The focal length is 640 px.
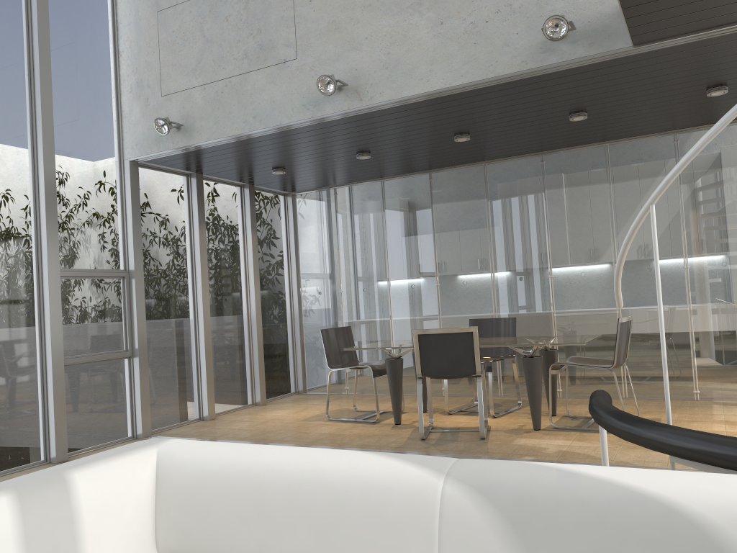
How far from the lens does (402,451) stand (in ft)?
16.1

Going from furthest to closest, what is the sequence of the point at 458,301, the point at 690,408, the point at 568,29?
the point at 458,301 > the point at 690,408 > the point at 568,29

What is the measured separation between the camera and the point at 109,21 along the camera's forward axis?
6.25m

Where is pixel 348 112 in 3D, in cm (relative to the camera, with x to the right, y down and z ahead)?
(-16, -130, 506)

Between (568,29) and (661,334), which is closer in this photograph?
(661,334)

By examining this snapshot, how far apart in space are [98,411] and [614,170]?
5643 mm

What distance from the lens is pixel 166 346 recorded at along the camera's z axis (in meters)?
6.59

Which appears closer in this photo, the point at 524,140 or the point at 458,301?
the point at 524,140

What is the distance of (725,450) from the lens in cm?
192

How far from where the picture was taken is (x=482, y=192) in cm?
741

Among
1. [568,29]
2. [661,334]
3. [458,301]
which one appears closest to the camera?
[661,334]

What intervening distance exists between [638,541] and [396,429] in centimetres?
444

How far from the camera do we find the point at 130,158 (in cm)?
618

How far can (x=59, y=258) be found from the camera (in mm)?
5441

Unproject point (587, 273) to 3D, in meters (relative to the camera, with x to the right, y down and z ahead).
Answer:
(2.35, -0.03, 6.84)

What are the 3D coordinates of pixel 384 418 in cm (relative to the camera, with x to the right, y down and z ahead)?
(16, 142, 638)

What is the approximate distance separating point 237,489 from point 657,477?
122cm

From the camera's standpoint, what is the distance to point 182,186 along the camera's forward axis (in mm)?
6960

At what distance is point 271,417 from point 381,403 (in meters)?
1.27

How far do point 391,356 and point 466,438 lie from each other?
113 cm

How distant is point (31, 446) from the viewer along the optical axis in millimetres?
5218

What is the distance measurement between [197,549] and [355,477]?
2.03 feet

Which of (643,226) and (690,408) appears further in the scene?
(643,226)
